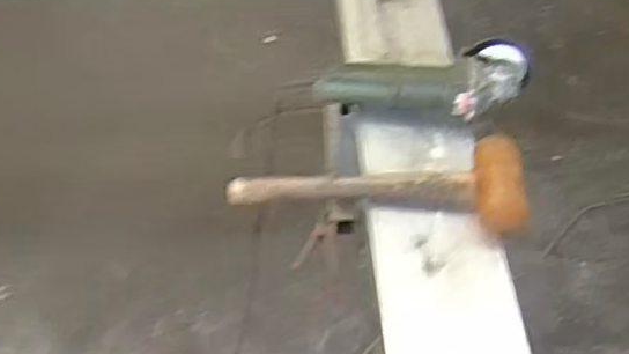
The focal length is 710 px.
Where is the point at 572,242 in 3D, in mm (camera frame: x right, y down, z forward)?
(575, 145, 1516)

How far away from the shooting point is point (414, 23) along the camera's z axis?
1.02 metres

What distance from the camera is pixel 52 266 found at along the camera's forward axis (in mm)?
1528

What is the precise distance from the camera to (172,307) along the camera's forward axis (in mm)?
1467

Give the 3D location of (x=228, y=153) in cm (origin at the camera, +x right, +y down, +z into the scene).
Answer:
(-19.4, -5.5, 169.2)

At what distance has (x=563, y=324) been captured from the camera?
4.469 ft

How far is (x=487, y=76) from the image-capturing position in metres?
0.88

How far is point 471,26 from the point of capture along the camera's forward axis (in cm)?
203.1

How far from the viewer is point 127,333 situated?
4.521 ft

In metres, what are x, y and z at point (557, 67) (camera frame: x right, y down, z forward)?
(0.673, -0.301, 1.892)

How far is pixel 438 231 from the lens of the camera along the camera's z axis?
0.82m

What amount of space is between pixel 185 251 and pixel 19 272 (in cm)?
32.6

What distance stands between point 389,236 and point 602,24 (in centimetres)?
130.7

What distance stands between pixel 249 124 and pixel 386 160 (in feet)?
2.77

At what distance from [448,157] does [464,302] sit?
0.664ft

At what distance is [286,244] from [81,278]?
1.718ft

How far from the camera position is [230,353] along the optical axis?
1291 mm
